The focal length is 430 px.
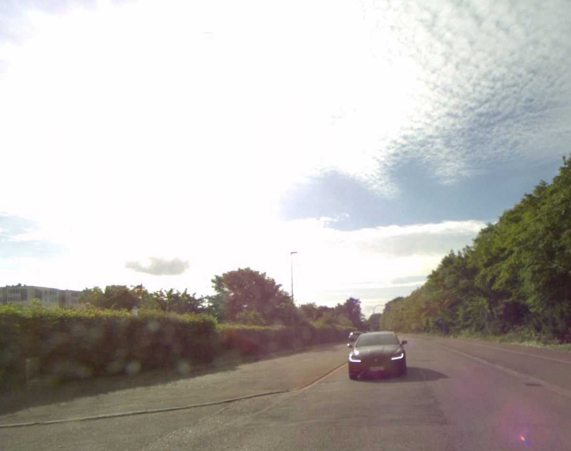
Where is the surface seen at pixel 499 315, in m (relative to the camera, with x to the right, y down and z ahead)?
(18.00, 7.16, 33.11)

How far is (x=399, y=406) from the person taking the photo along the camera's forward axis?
8626mm

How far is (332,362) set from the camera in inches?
873

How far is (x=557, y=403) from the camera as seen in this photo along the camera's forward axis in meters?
8.53

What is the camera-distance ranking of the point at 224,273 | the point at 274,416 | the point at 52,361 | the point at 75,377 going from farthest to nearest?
the point at 224,273 > the point at 75,377 > the point at 52,361 > the point at 274,416

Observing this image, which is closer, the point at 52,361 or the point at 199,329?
the point at 52,361

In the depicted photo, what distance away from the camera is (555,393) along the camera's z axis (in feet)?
30.9

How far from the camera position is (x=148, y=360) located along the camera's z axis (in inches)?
695

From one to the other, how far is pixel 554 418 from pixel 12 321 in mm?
13370

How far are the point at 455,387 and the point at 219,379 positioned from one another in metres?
8.35

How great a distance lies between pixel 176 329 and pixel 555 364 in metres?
16.6

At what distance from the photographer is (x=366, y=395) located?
32.1 ft

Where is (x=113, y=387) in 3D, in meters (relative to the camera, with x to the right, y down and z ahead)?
(-4.96, 4.83, 13.60)

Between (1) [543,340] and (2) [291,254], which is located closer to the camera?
(1) [543,340]

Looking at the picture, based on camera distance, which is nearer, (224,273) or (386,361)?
(386,361)

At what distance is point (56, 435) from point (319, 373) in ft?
34.8

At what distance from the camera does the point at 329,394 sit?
35.1 ft

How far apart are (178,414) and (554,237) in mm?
19803

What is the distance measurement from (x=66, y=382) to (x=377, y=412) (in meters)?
9.83

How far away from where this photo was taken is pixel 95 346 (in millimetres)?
15204

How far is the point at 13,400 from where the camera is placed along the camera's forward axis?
11.7 meters

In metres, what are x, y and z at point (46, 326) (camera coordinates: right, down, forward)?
(-6.53, 2.97, 13.79)

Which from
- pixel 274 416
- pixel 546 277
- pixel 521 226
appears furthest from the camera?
pixel 521 226
